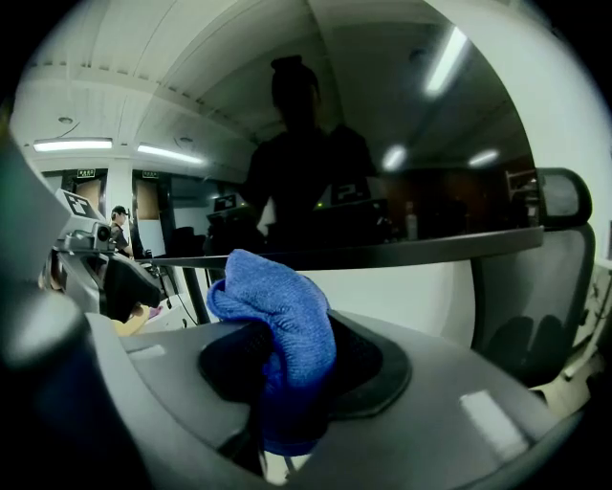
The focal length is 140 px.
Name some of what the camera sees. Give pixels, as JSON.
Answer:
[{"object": "blue cloth", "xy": [282, 322]}, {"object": "bezel", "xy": [403, 252]}]

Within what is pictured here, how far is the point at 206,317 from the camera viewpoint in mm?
542
